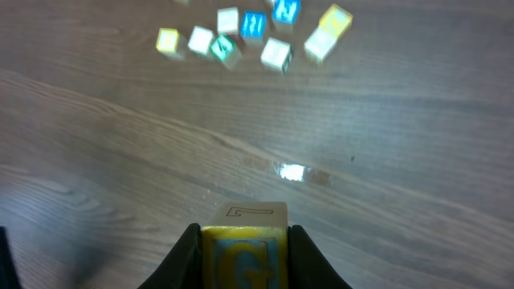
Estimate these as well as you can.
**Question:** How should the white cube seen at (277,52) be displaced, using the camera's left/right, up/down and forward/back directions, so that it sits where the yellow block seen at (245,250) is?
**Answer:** left by 3 cm, down by 15 cm, back by 25 cm

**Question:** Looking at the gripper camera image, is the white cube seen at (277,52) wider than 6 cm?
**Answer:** no

